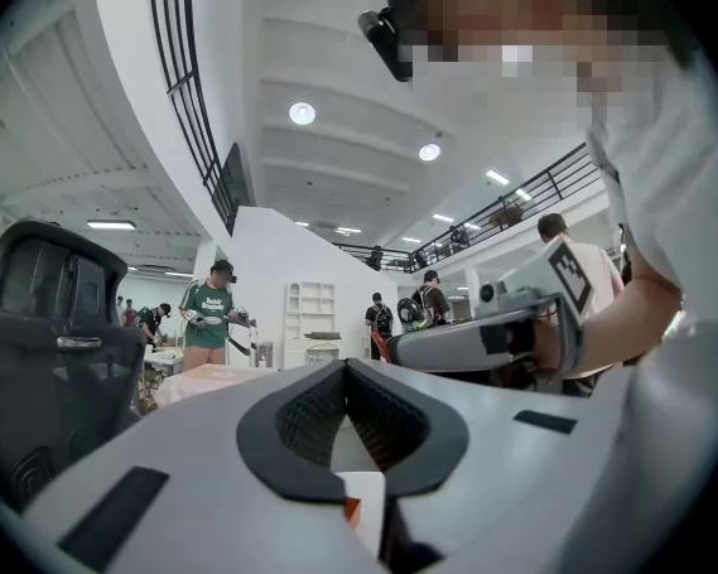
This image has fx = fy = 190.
In camera coordinates, the surface at column 356, row 170 has a depth of 457 centimetres.
Of the surface at column 381, row 117 and the surface at column 382, row 164, the one with the larger depth is the surface at column 382, row 164.
The distance between the lens and the surface at column 283, row 324 is 330 centimetres.
Relative to the camera, the surface at column 206, row 333 sits at a depth of 139 centimetres.
Along the camera's viewing axis, the surface at column 398, row 396 is 7 centimetres out.
Measured in 3D, the distance from the surface at column 283, row 324 to the surface at column 382, row 164 is 454 centimetres.
